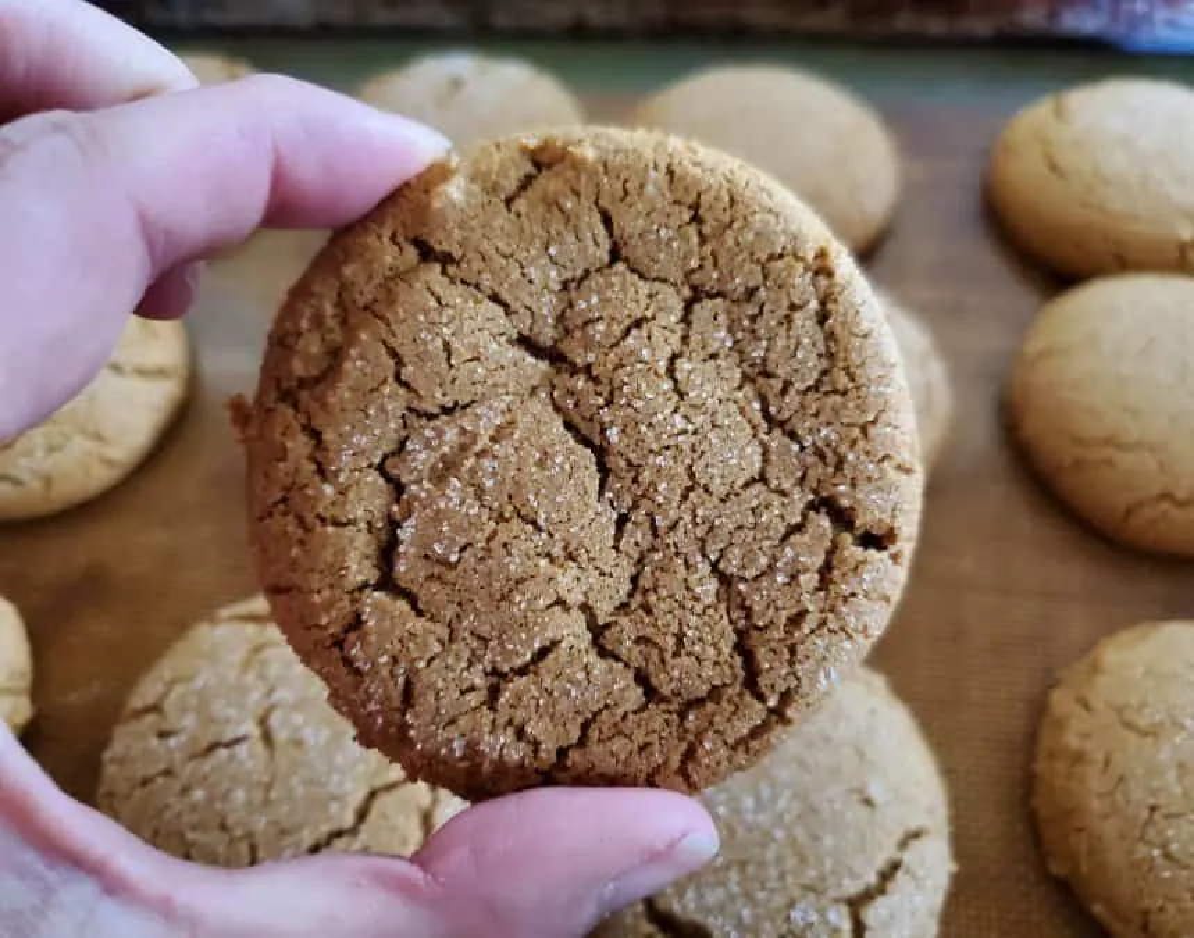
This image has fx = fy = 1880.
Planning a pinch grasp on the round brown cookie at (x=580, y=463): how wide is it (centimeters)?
Just about 7 centimeters.

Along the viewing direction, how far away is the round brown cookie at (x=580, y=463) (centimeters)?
It's 21 centimeters away.

